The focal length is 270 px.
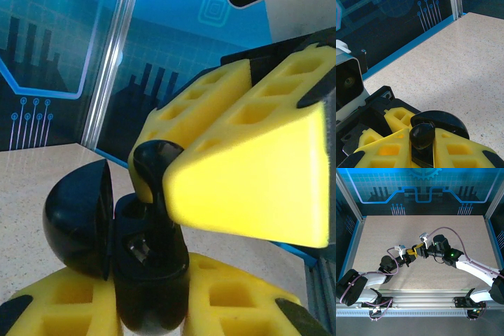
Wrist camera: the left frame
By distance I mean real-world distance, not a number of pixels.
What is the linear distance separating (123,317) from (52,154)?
70.9 cm

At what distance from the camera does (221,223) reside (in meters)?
0.067

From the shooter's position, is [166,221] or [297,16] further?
[297,16]

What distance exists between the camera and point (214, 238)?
1.928ft

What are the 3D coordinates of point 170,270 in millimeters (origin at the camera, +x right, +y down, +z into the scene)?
(1, 24, 65)

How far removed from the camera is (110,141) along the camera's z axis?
879mm

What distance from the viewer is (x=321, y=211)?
64mm

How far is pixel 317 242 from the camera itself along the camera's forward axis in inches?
2.60

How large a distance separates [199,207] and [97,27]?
0.807m

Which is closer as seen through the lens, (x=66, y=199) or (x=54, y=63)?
(x=66, y=199)

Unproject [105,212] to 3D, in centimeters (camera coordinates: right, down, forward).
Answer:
(-1.7, 1.3, 7.5)

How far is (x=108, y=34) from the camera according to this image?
2.567 ft

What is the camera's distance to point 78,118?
0.823 m

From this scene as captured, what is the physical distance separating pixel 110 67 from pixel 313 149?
2.736 feet

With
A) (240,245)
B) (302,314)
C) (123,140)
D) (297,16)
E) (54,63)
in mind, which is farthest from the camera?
(123,140)

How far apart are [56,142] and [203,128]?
30.34 inches

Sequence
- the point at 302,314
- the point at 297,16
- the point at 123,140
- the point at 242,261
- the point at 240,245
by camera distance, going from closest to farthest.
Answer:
the point at 302,314 < the point at 297,16 < the point at 242,261 < the point at 240,245 < the point at 123,140

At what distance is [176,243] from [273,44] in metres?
0.089

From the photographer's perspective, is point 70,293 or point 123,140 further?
point 123,140

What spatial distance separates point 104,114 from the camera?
867mm

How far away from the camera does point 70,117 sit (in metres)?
0.792

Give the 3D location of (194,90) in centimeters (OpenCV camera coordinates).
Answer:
(1.0, -3.0, 10.7)

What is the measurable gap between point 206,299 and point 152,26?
0.823 m
